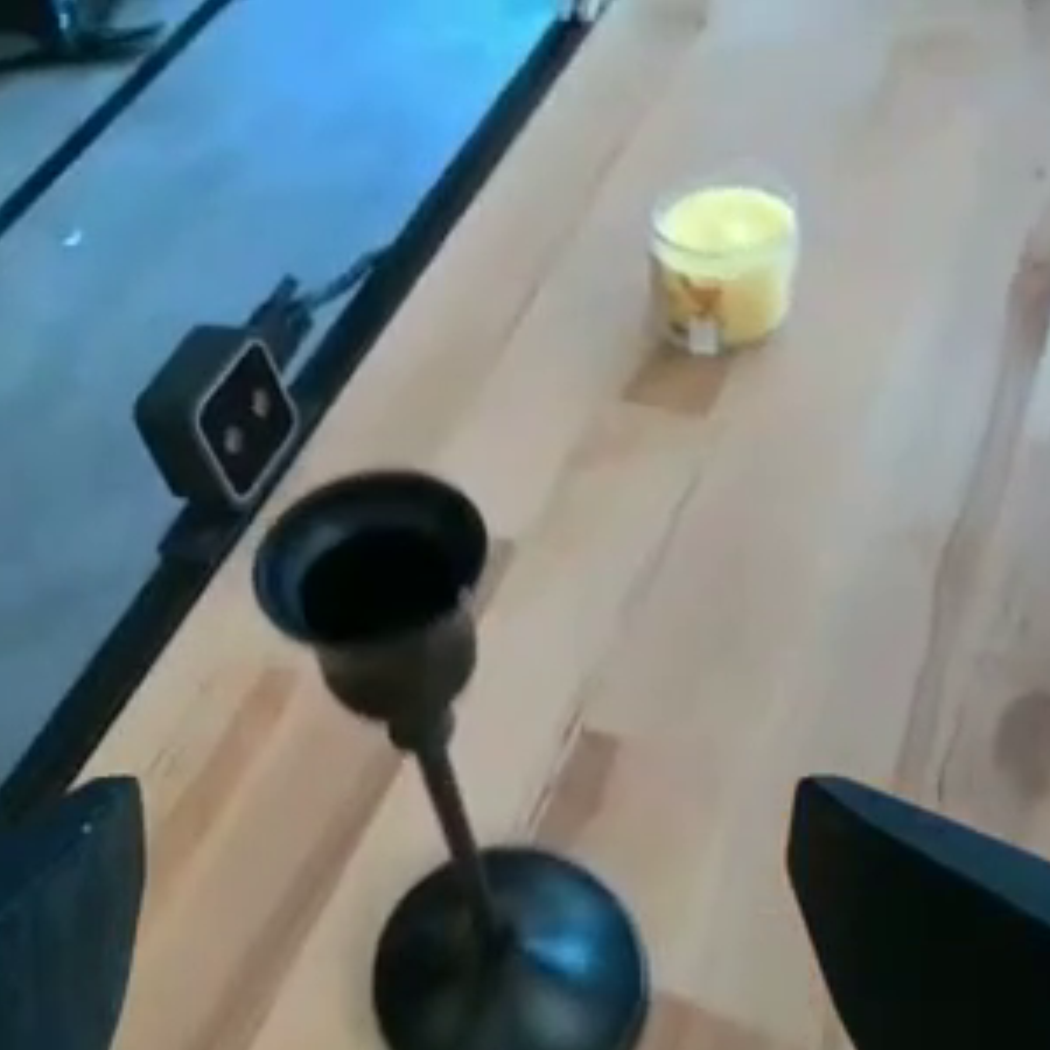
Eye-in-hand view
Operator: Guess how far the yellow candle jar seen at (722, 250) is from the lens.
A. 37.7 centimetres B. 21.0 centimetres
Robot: A. 37.7 centimetres
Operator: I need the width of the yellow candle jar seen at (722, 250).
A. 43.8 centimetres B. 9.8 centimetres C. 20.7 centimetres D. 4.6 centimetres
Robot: D. 4.6 centimetres
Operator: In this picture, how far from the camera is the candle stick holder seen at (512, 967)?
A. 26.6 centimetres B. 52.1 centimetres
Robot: A. 26.6 centimetres
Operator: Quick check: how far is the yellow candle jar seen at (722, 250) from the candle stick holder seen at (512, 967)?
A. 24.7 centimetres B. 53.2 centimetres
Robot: A. 24.7 centimetres
